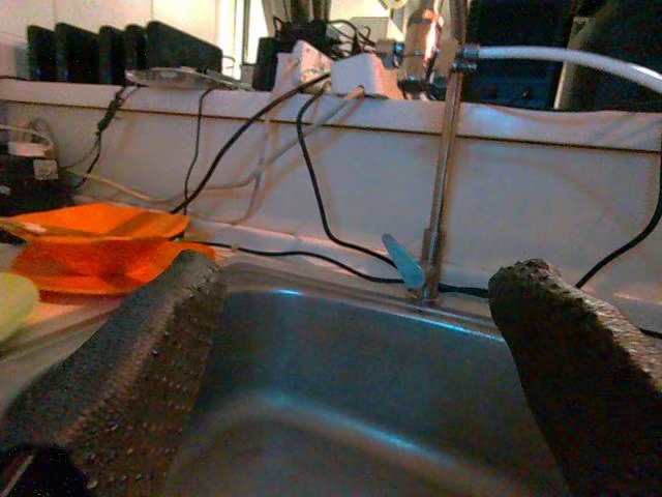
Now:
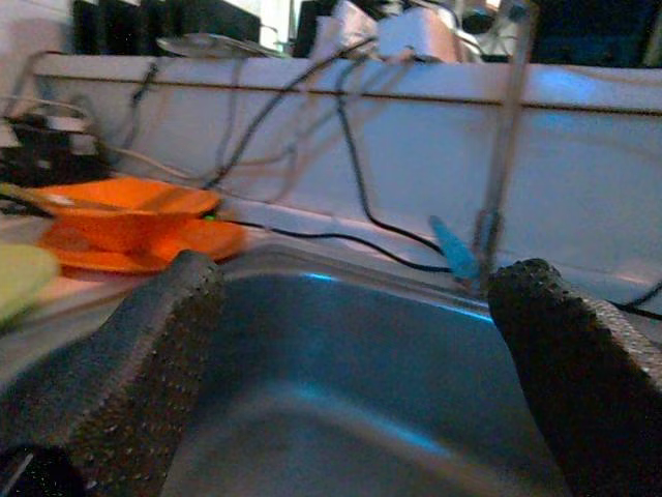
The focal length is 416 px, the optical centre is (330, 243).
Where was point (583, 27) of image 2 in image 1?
[506, 69]
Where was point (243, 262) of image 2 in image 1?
hidden
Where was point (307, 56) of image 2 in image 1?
[269, 89]
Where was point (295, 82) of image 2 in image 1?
[259, 113]
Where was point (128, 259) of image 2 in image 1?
[105, 282]
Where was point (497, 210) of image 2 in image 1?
[440, 227]
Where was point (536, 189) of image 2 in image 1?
[473, 208]
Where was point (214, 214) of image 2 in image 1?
[183, 236]
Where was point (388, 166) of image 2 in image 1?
[345, 189]
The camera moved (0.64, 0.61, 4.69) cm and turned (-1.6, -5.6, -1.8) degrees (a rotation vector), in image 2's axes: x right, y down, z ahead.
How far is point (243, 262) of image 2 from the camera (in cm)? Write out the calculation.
Match in image 1: hidden, so can't triangulate
Depth by eye ≈ 47.6 cm
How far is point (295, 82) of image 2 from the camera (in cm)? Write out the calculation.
Match in image 1: (259, 113)
Lens distortion: small
Without the rotation = (259, 113) rotated by (1.6, 5.6, 1.8) degrees = (304, 100)
Disparity in y = 100 - 82 = 18 px
Pixels from centre = 100 - 243 = -143 px
Depth = (focal length * move down - pixels from centre * move ahead) / disparity = (416 * 0.61 - (-143) * 4.69) / 18 = (253.76 - (-670.67)) / 18 = 924.43 / 18 = 51.4 cm
